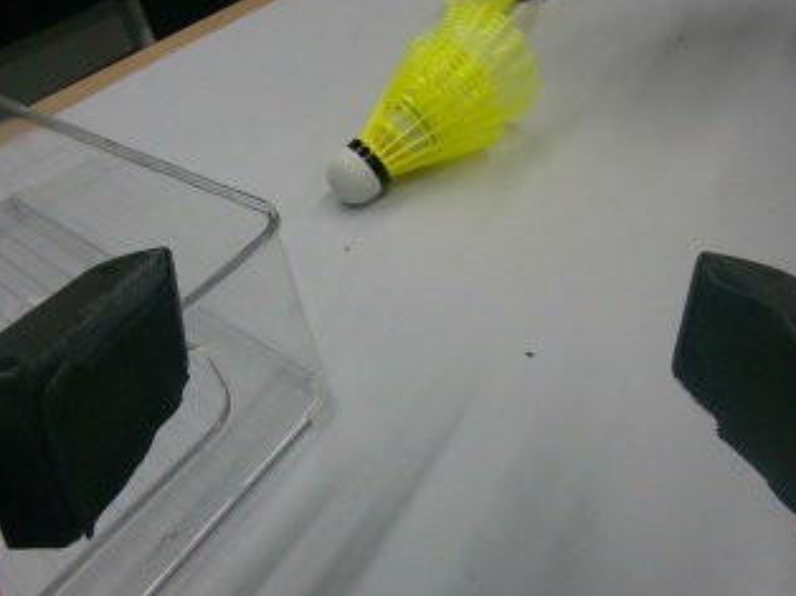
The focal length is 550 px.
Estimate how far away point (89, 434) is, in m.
0.068
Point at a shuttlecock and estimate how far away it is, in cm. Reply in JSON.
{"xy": [462, 87], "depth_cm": 25.5}
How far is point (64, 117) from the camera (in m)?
0.390
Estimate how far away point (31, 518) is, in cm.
6.5
